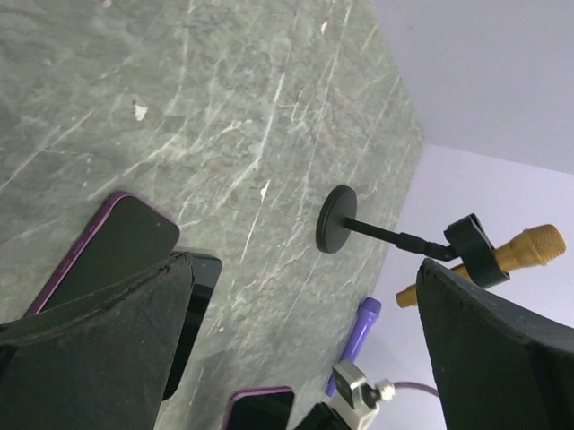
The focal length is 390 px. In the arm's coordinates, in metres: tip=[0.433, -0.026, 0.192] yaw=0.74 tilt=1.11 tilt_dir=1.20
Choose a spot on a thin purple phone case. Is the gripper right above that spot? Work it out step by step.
Thin purple phone case: at (255, 391)
Spot straight below the gripper: (45, 176)
Error right in the picture ≈ 0.087 m
Error up in the picture ≈ -0.237 m
Picture right, in the arm's axes = (cos(yaw), sin(yaw)) = (cos(0.74), sin(0.74)) = (0.738, 0.674)
Picture up, in the arm's axes = (-sin(yaw), cos(yaw)) = (-0.674, 0.738)
Move = error right × picture right + error up × picture up = 0.087 × (0.738, 0.674) + (-0.237) × (-0.674, 0.738) = (0.224, -0.116) m
Target = tip + move = (0.433, -0.026) + (0.224, -0.116) = (0.657, -0.142) m
Length of the move = √(0.224² + (-0.116)²) = 0.252 m
Lined up (within 0.02 m)? 0.252 ≥ 0.02, so no
